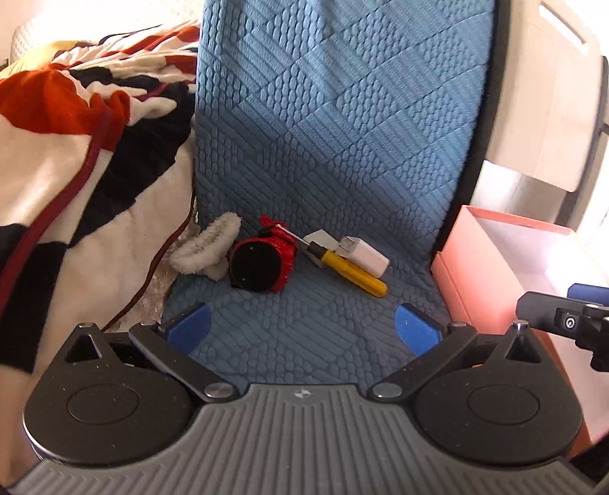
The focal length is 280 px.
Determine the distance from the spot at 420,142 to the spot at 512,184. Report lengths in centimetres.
68.5 centimetres.
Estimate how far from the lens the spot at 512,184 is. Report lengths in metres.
0.740 metres.
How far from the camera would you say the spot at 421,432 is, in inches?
1.8 inches.
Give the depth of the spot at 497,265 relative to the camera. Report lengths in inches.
10.4 inches.
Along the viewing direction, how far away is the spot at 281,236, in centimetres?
35.3 centimetres.
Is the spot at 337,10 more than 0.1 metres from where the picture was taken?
Yep.
